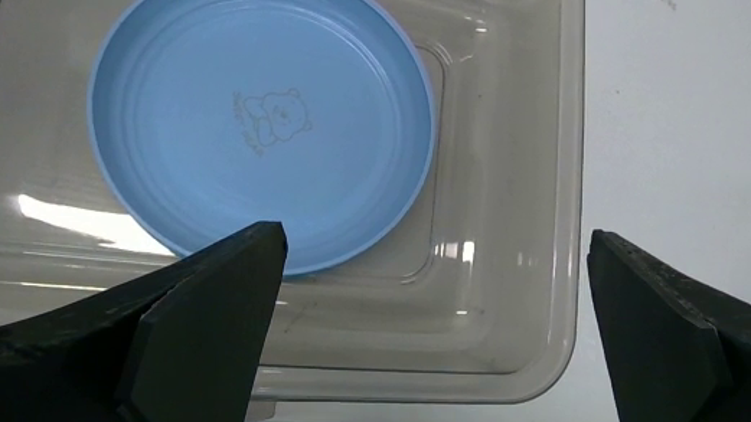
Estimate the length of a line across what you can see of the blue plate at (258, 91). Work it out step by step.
Actual size ≈ 19.8 cm
Edges: (91, 82), (433, 146)
Size in the image = √((433 - 91)² + (146 - 82)²) = 348 px
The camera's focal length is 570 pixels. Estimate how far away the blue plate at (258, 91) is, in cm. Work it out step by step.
Depth = focal length × actual size / size in the image = 570 × 19.8 / 348 = 32.4 cm
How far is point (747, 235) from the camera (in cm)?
50.6
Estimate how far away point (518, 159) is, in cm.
41.6
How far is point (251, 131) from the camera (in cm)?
34.8
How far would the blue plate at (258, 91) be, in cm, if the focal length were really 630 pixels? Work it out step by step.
Depth = focal length × actual size / size in the image = 630 × 19.8 / 348 = 35.8 cm
